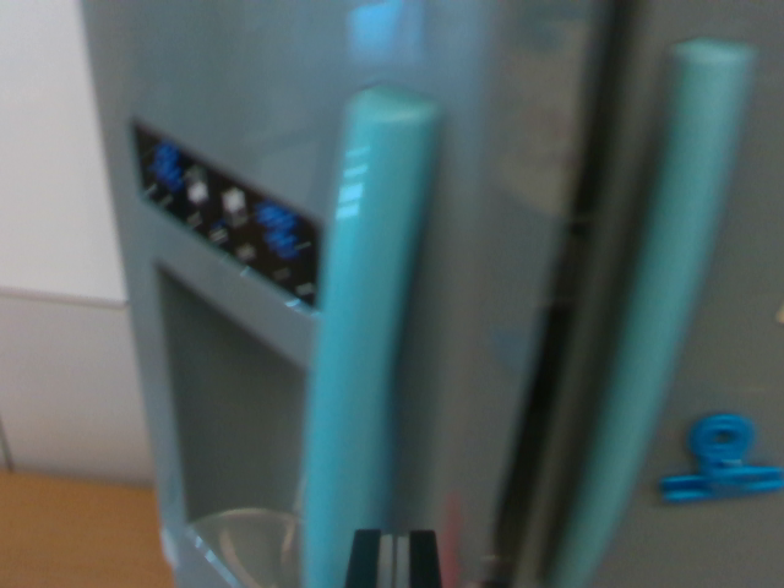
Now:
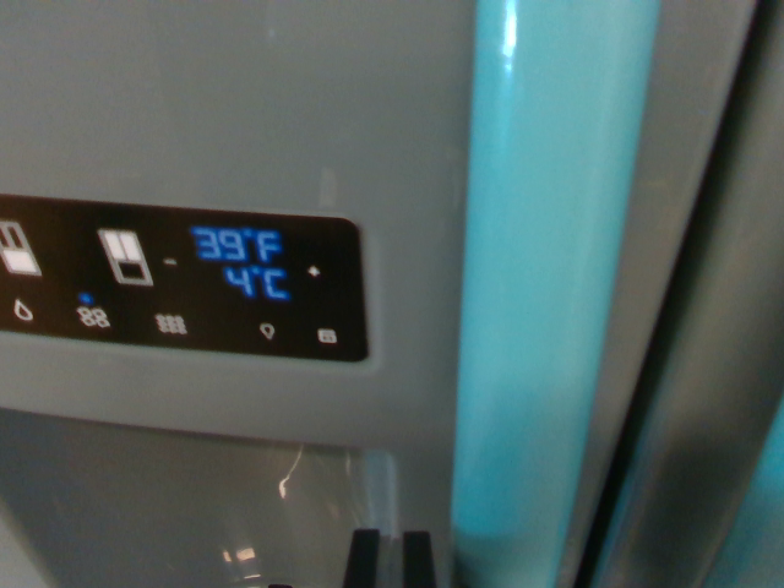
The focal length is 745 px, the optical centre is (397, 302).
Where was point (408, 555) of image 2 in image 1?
on the gripper
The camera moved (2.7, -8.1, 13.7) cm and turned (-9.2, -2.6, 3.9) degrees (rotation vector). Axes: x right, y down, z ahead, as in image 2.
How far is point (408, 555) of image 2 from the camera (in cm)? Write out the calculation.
In image 1: it moves with the camera, so can't triangulate
Depth by eye ≈ 13.2 cm
